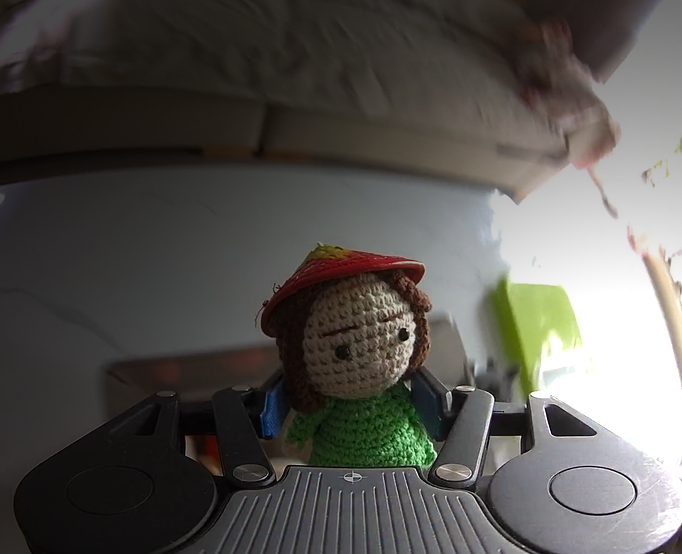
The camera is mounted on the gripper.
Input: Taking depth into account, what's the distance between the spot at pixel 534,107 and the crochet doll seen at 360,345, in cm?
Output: 130.8 cm
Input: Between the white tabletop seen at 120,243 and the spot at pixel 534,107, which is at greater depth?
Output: The spot at pixel 534,107
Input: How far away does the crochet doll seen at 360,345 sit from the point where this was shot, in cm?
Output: 11.2 cm
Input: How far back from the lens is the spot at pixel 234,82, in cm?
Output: 71.3 cm
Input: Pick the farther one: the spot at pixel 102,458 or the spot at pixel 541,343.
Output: The spot at pixel 541,343
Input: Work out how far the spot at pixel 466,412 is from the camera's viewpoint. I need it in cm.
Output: 8.5 cm
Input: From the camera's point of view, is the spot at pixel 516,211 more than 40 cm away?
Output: Yes
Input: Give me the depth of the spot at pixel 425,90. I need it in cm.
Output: 84.4 cm
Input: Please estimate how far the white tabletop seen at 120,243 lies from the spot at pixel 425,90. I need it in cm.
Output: 84.6 cm
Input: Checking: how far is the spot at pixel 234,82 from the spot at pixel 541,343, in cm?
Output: 85.9 cm
